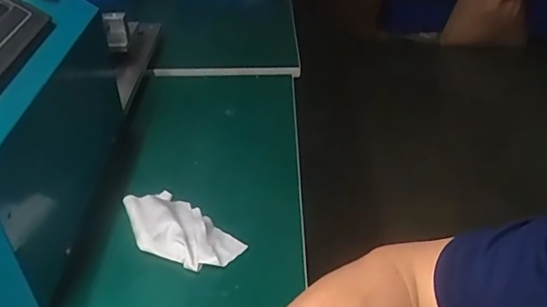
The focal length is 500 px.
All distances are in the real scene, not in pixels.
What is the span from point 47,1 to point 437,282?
0.45 meters

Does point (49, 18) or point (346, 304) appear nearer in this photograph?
point (346, 304)

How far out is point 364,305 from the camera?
1.159ft

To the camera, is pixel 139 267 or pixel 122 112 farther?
pixel 122 112

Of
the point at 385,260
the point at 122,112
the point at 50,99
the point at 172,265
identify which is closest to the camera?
the point at 385,260

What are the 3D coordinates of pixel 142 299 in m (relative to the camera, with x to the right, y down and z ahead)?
(-0.117, 0.130, 0.445)

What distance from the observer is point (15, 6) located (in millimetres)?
453

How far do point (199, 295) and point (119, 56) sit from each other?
1.411ft

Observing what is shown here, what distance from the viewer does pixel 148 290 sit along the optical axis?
451 millimetres

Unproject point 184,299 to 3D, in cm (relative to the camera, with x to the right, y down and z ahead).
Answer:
(-7.8, 12.9, 43.9)

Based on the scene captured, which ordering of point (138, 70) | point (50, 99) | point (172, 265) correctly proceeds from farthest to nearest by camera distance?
point (138, 70), point (50, 99), point (172, 265)

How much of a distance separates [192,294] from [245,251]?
0.07 meters

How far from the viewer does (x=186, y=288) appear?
0.45 metres

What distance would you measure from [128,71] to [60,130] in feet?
0.61

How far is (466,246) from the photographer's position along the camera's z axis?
362 mm

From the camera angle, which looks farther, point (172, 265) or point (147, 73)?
point (147, 73)

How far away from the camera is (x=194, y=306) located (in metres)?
0.43

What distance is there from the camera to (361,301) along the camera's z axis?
356 mm

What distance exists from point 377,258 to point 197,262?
0.554ft

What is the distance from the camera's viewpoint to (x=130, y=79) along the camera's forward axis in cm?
73.3

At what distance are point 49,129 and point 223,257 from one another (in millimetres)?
261

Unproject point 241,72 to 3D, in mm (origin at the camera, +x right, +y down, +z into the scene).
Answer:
(-49, -125, 767)

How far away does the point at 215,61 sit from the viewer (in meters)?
1.35
